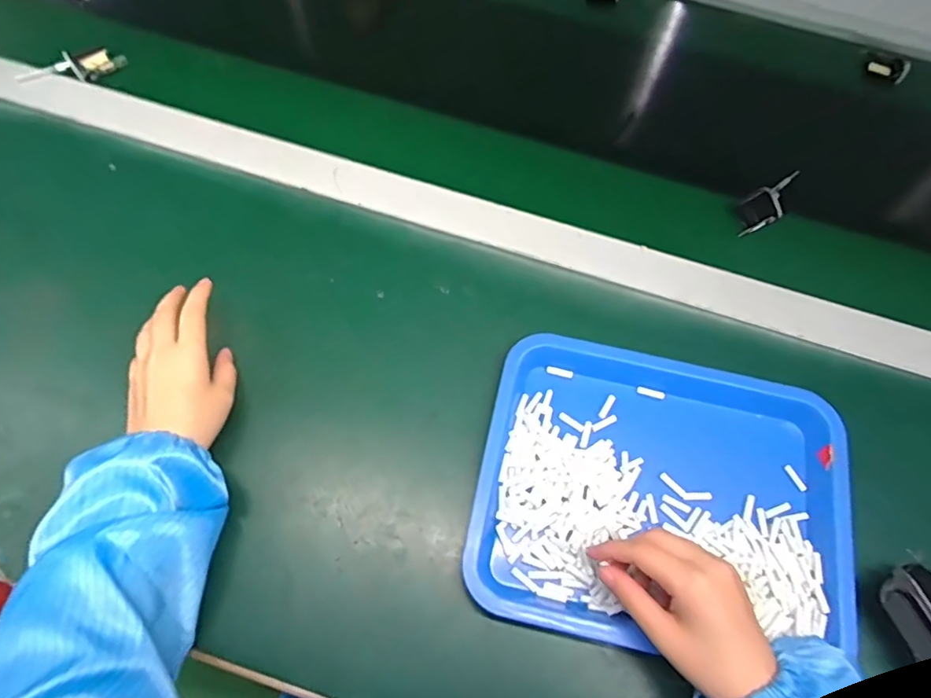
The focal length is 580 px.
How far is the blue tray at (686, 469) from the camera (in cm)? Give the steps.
Endpoints: (470, 511), (852, 508)
Physical span ≈ 30.6 cm
Span in the image = √((852 - 470)² + (511 - 508)²) = 382 px
Distance = focal length × physical span / span in the image = 580 × 30.6 / 382 = 46.5 cm
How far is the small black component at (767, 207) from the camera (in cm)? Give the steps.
Endpoints: (798, 170), (738, 236)
Physical span ≈ 9.2 cm
Span in the image = √((798 - 738)² + (236 - 170)²) = 89 px
Distance = focal length × physical span / span in the image = 580 × 9.2 / 89 = 60.0 cm
